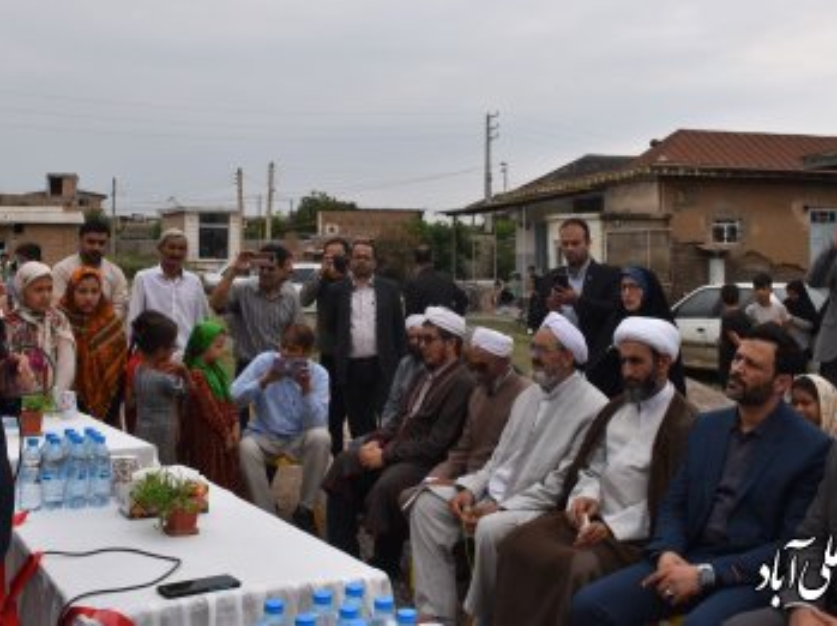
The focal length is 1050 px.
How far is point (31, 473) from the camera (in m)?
4.03
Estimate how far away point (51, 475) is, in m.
4.01
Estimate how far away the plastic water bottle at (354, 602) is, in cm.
291.6
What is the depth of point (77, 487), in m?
4.01
